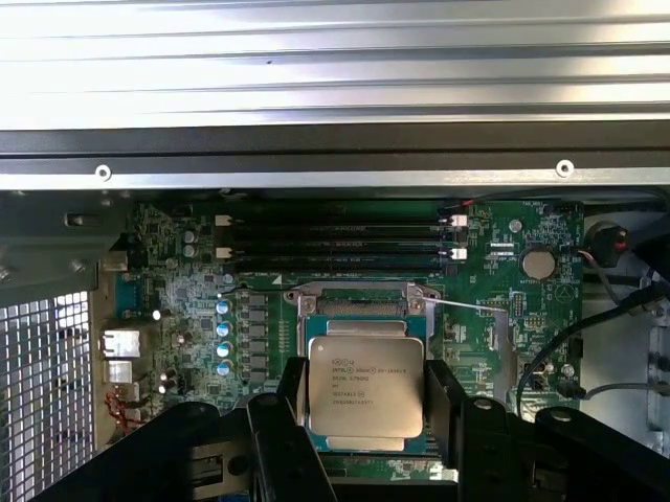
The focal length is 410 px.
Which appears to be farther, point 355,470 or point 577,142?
point 355,470

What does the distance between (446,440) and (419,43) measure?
266 mm

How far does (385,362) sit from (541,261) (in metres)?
0.172

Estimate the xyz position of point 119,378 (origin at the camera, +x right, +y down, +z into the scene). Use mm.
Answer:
(-135, 77, 257)

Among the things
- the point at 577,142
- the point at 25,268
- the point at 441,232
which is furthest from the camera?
the point at 441,232

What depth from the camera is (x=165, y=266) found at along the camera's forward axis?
0.282 metres

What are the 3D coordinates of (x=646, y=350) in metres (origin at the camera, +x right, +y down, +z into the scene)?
(0.215, 0.065, 0.280)

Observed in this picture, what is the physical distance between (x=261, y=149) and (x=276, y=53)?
0.204m

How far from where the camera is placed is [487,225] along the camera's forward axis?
0.880ft

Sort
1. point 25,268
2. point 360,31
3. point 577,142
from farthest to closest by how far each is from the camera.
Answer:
point 360,31, point 25,268, point 577,142

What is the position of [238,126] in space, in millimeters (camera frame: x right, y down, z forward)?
(-28, -38, 122)

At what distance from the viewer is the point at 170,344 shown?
0.929 feet

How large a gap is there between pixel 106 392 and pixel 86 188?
0.180 m

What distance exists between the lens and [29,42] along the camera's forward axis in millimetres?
298

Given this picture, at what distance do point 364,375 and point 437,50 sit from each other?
0.243m

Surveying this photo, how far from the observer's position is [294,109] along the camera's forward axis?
29.1 cm

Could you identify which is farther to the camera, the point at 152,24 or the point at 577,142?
the point at 152,24

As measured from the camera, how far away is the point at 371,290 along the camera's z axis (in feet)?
0.892

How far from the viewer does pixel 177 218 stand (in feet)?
0.920

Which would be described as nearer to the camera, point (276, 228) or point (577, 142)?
point (577, 142)

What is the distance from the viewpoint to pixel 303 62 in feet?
0.952

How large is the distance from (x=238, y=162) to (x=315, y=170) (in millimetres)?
23

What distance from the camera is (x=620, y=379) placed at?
28.1 cm
